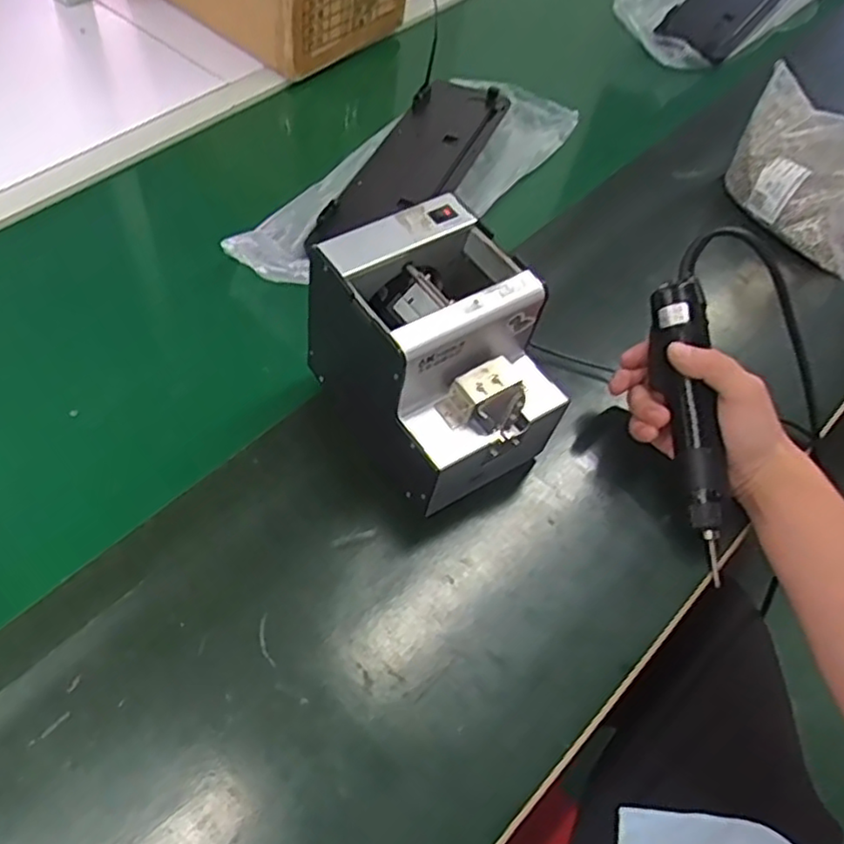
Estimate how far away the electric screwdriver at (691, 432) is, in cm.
53.0
